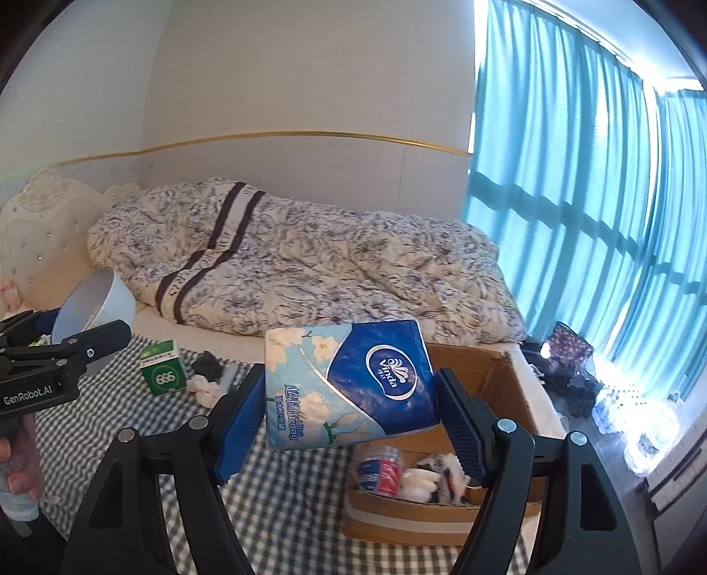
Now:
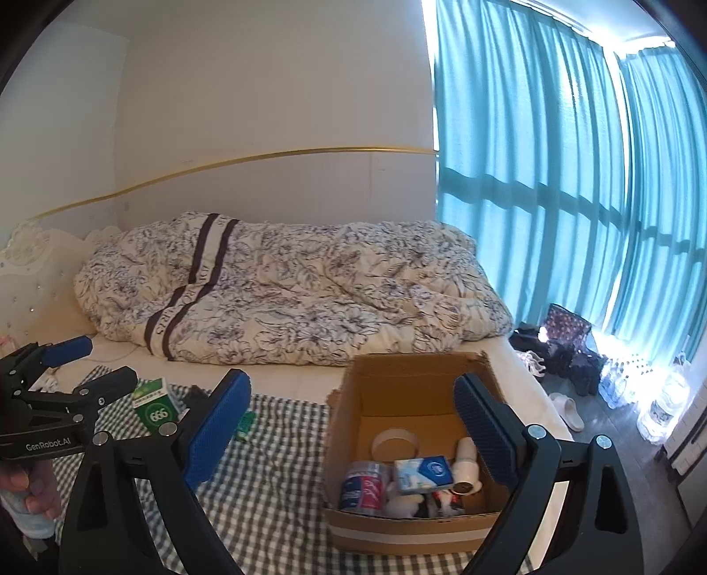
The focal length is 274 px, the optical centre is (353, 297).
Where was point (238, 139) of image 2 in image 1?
[274, 113]
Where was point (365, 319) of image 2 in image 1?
[388, 306]
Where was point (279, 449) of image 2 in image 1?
hidden
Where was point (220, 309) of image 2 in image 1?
[239, 278]
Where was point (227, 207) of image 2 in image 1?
[255, 178]
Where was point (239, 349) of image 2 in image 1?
[256, 320]
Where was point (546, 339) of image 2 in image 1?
[548, 355]
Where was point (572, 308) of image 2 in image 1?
[578, 330]
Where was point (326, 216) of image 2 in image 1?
[353, 201]
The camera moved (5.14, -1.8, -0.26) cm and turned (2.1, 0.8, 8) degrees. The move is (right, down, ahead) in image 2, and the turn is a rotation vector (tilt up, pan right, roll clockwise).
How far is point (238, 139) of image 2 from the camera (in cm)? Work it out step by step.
In image 1: (274, 113)
Lens distortion: too large to triangulate
Estimated depth ~ 116.6 cm
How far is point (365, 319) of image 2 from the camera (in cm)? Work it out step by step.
In image 1: (388, 306)
Lens distortion: small
Without the rotation = (388, 306) rotated by (-2.1, -0.8, -8) degrees = (386, 311)
Disparity in x = 386 - 365 = 21 px
Pixels from centre = 386 - 353 = 33 px
Depth = (focal length * move right - pixels from centre * move ahead) / disparity = (274 * 5.14 - 33 * (-0.26)) / 21 = (1408.36 - (-8.58)) / 21 = 1416.94 / 21 = 67.5 cm
